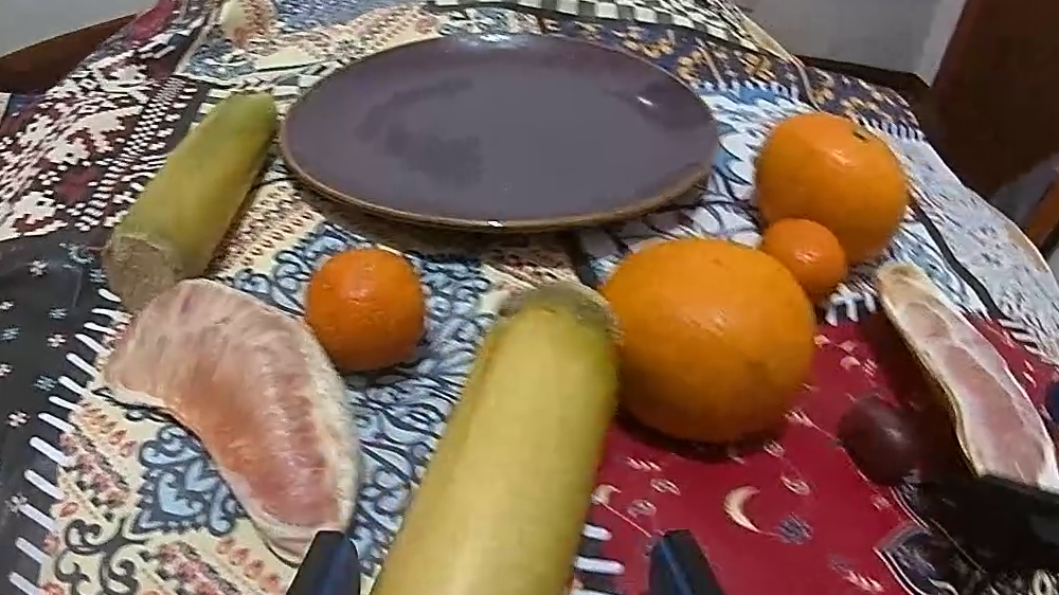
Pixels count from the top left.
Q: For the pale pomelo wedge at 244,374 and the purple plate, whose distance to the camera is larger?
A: purple plate
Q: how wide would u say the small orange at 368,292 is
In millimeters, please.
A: 34
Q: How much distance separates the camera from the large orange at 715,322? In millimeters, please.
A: 152
